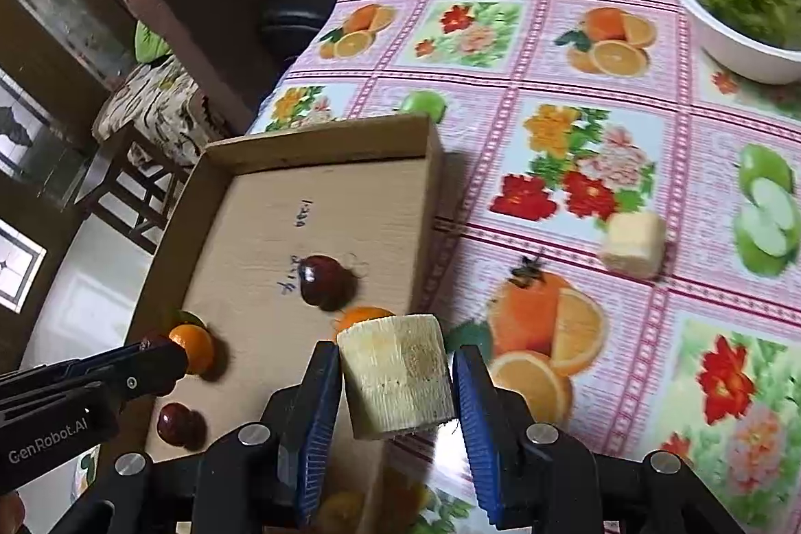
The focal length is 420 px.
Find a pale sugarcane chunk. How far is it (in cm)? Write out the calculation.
Pixel: (392, 360)
Edges: (385, 317), (406, 432)
Size in the image = √((406 - 385)² + (432 - 317)²) = 117 px
Actual size ≈ 3.2 cm
Distance from the camera = focal length × actual size / size in the image = 420 × 3.2 / 117 = 11.5 cm
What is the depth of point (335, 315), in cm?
24.7
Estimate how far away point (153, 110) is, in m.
1.60
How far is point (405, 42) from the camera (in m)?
0.35
